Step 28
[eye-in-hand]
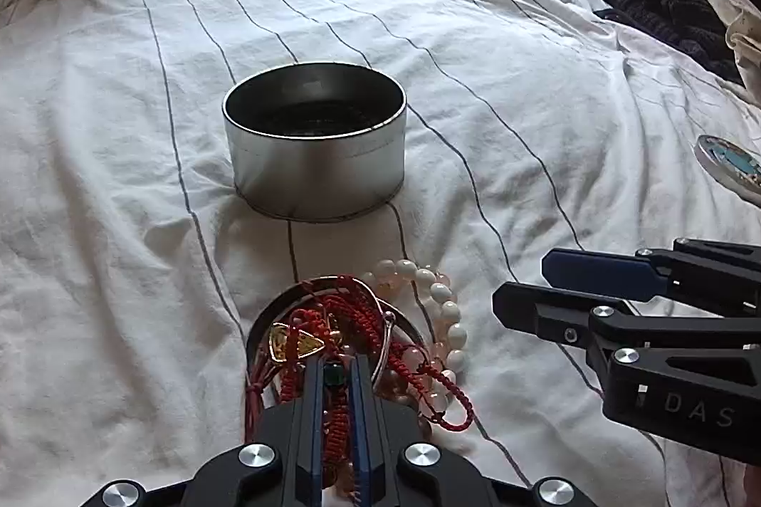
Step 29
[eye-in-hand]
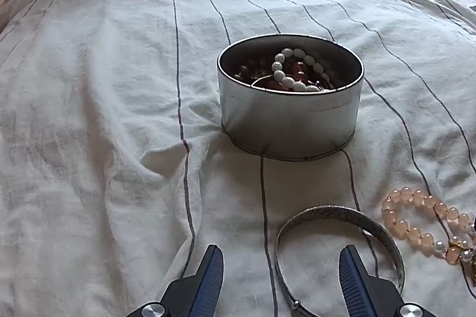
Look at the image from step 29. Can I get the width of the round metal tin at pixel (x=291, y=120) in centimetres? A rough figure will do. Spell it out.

nine centimetres

